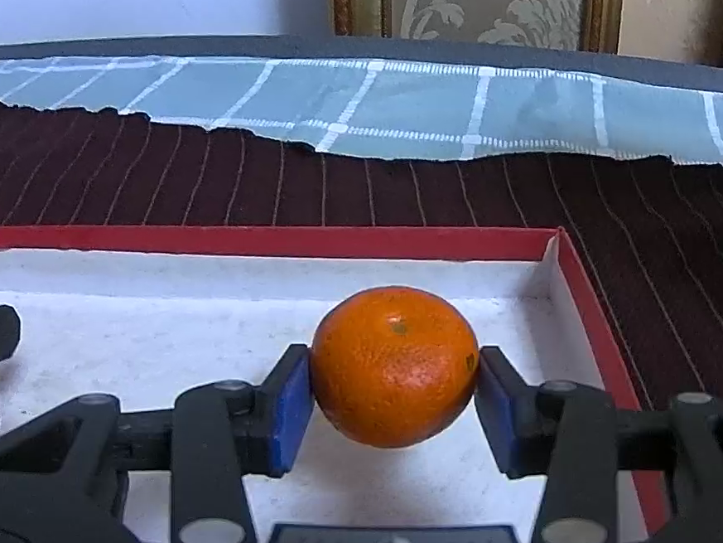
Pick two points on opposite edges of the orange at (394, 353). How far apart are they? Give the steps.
Physical size ≈ 3.6 cm
Endpoints: (394, 287), (394, 447)
Size in the image = 447 - 287 = 160 px
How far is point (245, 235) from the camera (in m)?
0.248
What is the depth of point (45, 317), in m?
0.242
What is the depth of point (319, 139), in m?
0.397
